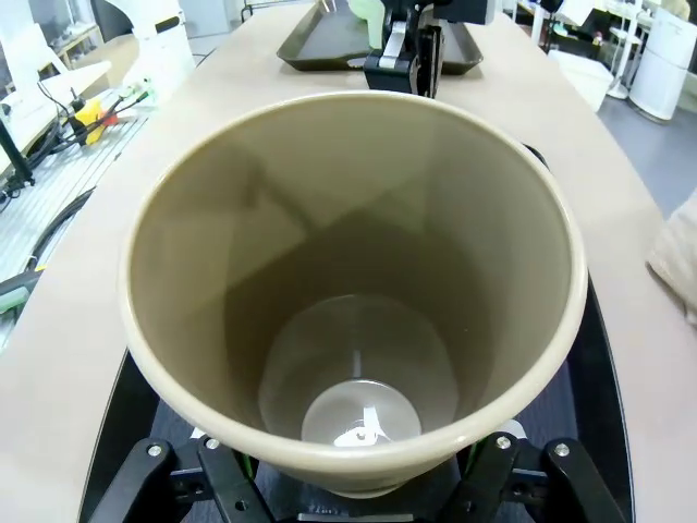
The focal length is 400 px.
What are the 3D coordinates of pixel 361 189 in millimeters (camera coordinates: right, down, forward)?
(2, -26, 123)

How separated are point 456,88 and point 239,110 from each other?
27.3cm

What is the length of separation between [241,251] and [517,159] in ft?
0.270

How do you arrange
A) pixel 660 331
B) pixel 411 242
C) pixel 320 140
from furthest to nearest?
pixel 660 331 → pixel 411 242 → pixel 320 140

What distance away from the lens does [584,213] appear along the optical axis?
0.309 metres

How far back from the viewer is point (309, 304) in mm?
153

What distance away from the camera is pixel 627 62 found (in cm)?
229.3

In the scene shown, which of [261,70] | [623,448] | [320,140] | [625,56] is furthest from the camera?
[625,56]

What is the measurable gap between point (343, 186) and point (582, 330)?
186mm

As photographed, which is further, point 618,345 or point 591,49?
point 591,49

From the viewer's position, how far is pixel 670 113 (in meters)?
2.117

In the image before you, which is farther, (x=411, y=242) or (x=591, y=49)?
(x=591, y=49)

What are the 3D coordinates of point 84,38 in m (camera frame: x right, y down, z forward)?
(-2.114, -1.821, 2.189)

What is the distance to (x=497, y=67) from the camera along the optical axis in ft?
1.676

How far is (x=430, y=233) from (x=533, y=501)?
0.287 feet

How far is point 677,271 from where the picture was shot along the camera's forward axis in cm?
26.2

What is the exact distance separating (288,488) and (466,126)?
7.26 inches

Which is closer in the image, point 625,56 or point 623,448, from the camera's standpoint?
point 623,448

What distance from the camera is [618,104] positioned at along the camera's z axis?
91.22 inches

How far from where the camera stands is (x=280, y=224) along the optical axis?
0.405 ft

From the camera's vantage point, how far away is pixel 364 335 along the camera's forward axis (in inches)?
6.54

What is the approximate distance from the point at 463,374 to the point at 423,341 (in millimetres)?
29

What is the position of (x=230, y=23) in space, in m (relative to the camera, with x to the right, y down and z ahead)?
(-1.240, -2.484, 3.295)
